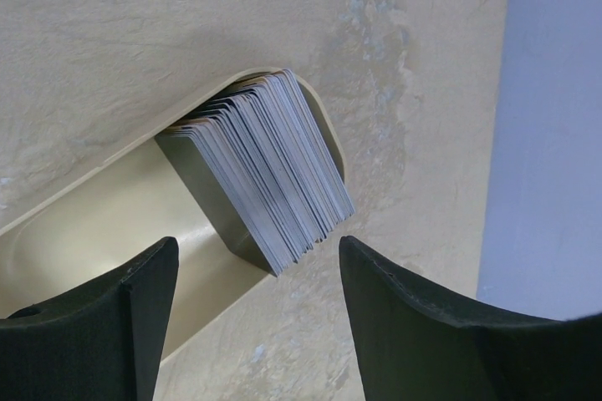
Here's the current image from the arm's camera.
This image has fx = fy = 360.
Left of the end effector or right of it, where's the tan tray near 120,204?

left

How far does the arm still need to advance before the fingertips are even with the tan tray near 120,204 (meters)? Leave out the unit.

0.04

